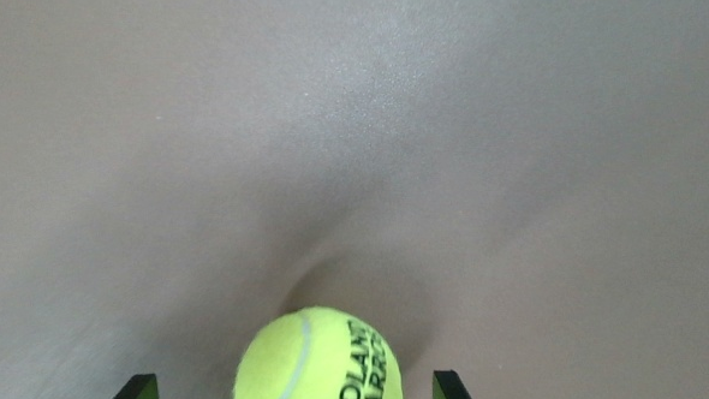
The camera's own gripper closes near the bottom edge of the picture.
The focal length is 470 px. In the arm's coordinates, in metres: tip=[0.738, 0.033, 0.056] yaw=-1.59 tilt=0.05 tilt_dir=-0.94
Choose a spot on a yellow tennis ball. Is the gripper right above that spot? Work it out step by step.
Yellow tennis ball: at (317, 387)
Spot straight below the gripper: (296, 372)
Offset right in the image ≈ 0.008 m
Offset up in the image ≈ -0.005 m
Image right, in the arm's axes = (cos(yaw), sin(yaw)) = (cos(-1.59), sin(-1.59)) = (-0.019, -1.000)
Image up, in the arm's axes = (-sin(yaw), cos(yaw)) = (1.000, -0.019)
Move = offset right × image right + offset up × image up = 0.008 × (-0.019, -1.000) + (-0.005) × (1.000, -0.019) = (-0.005, -0.008) m
New position = tip + move = (0.738, 0.033) + (-0.005, -0.008) = (0.733, 0.025) m
Length of the move = √((-0.005)² + (-0.008)²) = 0.009 m
Lined up (within 0.02 m)? 0.009 < 0.02, so yes
